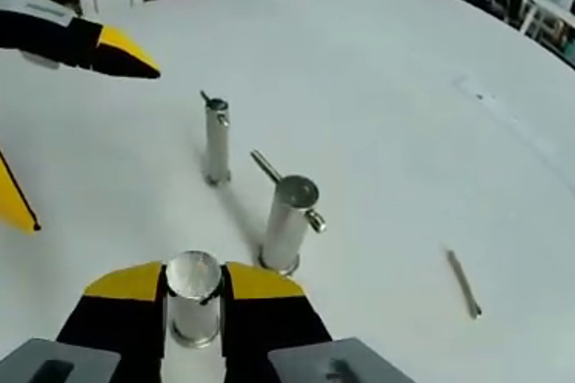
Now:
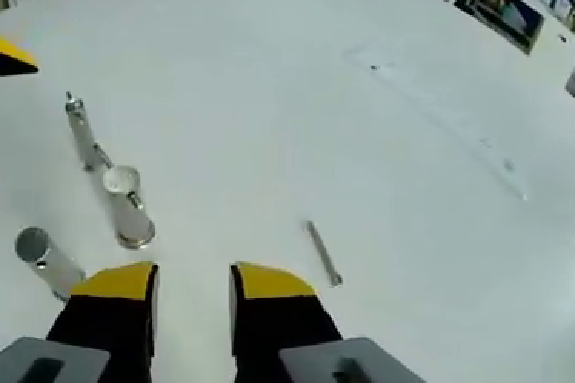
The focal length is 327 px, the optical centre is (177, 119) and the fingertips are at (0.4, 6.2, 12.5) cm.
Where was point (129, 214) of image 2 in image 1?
[283, 239]
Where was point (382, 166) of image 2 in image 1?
[501, 196]
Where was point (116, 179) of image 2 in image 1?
[288, 192]
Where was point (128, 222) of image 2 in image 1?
[276, 248]
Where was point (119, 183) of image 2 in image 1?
[292, 198]
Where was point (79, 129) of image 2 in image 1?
[217, 134]
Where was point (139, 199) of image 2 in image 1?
[320, 218]
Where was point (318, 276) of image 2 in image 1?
[458, 306]
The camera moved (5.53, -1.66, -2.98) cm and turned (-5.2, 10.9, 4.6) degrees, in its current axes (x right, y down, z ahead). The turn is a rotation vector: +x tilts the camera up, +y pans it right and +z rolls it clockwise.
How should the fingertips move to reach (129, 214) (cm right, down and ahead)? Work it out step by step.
In image 1: (283, 239)
Lens distortion: too large to triangulate
Estimated depth ≈ 17.6 cm
Right of the camera ≈ -2.6 cm
Down from the camera ≈ 5.3 cm
Offset = (right, down, depth) − fingertips = (-2.6, 5.3, 17.6) − (0.4, 6.2, 12.5) = (-3.0, -0.9, 5.1) cm
Between the fingers? no
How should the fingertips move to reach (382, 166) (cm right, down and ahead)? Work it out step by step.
In image 1: (501, 196)
Lens distortion: too large to triangulate
Estimated depth ≈ 24.7 cm
Right of the camera ≈ 18.2 cm
Down from the camera ≈ 4.2 cm
Offset = (right, down, depth) − fingertips = (18.2, 4.2, 24.7) − (0.4, 6.2, 12.5) = (17.8, -2.0, 12.2) cm
Between the fingers? no
